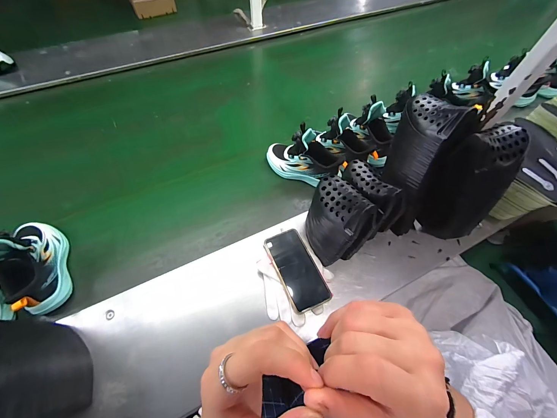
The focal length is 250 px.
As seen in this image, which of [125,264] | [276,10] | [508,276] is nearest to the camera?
[125,264]

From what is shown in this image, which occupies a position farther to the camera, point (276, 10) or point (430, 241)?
point (276, 10)

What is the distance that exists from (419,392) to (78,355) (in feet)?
1.551

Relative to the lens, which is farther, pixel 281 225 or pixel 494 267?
pixel 494 267

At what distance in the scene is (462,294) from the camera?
797mm

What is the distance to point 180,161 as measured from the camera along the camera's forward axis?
0.661 metres

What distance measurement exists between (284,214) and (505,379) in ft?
1.670

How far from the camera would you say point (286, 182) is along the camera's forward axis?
2.109ft

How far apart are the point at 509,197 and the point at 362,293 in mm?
384

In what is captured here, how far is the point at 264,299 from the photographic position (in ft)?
1.546

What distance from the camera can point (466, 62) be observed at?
0.950 metres

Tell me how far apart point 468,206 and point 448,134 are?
13.6cm

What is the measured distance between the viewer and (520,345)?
74.5cm

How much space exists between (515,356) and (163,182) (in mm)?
817

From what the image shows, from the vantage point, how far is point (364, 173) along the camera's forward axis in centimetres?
46.8

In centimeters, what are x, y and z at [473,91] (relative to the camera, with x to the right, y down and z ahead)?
(58.9, -35.7, 76.0)

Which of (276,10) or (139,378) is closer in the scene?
(139,378)

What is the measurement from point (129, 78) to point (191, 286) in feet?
2.458

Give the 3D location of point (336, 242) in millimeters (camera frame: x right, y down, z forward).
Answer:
(103, 60, 442)

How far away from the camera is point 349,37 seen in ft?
3.407

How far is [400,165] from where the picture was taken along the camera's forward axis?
1.615 feet

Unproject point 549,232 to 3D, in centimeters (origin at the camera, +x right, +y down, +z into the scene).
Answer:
(136.6, 12.0, 126.6)

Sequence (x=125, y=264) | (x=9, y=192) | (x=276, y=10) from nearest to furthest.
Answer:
(x=125, y=264)
(x=9, y=192)
(x=276, y=10)
